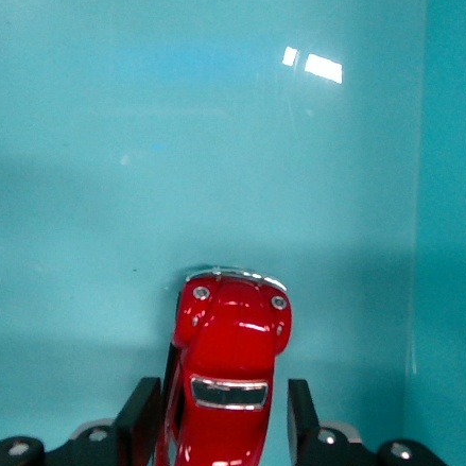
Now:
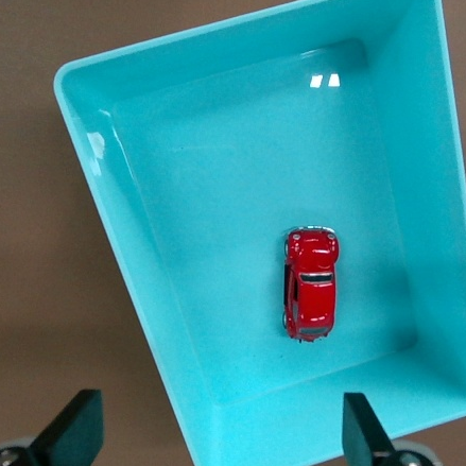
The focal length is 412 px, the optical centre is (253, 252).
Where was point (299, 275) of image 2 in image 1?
[192, 383]
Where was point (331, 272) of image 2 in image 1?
[266, 380]
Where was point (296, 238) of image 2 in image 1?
[201, 296]
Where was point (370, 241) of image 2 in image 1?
[353, 316]
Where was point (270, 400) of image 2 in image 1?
out of view
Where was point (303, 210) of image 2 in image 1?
[229, 234]
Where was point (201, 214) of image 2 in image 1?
out of view
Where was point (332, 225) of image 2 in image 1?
[285, 275]
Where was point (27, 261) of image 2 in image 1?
out of view
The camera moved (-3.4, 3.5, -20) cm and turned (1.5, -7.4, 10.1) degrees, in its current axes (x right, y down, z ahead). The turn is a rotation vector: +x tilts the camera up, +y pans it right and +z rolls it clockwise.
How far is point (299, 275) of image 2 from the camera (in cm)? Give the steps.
Same point in image 1: (192, 383)
Lens distortion: small
With the camera's turn undone = (192, 383) rotated by (-1.5, 7.4, -10.1) degrees = (270, 398)
Parallax in y = 398 - 275 = 123 px
Pixels from centre = 398 - 252 = 146 px
Depth = (focal length * move down - pixels from centre * move ahead) / parallax = (412 * 3.5 - 146 * (-20)) / 123 = (1442 - (-2920)) / 123 = 4362 / 123 = 35.5 cm
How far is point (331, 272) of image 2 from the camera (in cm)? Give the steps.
Same point in image 1: (266, 380)
Lens distortion: small
With the camera's turn undone = (266, 380) rotated by (-1.5, 7.4, -10.1) degrees = (344, 385)
Parallax in y = 385 - 272 = 113 px
Pixels from centre = 385 - 252 = 133 px
Depth = (focal length * move down - pixels from centre * move ahead) / parallax = (412 * 3.5 - 133 * (-20)) / 113 = (1442 - (-2660)) / 113 = 4102 / 113 = 36.3 cm
